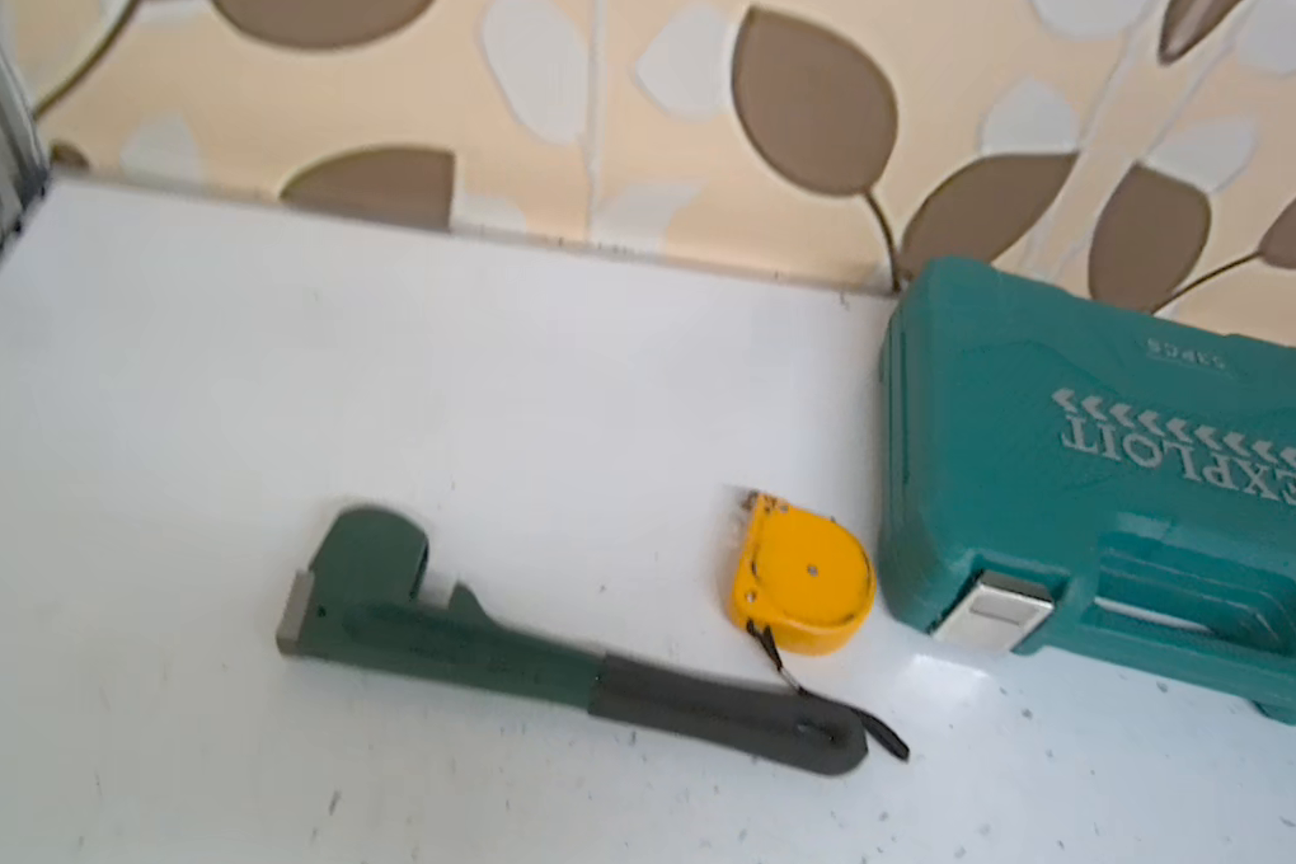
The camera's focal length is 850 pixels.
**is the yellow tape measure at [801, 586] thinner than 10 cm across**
yes

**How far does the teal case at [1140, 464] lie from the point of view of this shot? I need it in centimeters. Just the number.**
37.2

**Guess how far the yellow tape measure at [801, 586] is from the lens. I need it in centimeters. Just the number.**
35.0

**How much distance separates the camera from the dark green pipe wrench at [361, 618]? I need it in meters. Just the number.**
0.316

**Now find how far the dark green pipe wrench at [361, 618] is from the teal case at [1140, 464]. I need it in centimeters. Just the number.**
33.3

